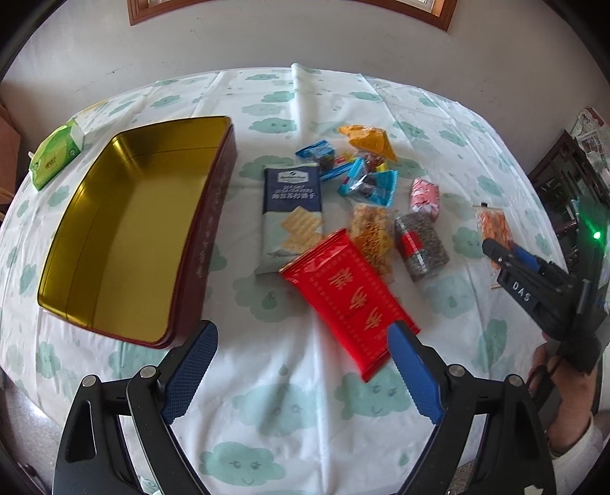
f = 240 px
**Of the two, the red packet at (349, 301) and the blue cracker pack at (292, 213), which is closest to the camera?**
The red packet

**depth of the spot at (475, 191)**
27.4 centimetres

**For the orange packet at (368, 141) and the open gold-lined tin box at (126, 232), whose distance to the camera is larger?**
The orange packet

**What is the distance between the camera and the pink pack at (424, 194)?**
21.8 centimetres

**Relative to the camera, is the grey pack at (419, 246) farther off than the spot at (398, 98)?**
No

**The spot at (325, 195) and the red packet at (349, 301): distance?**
11.8 centimetres

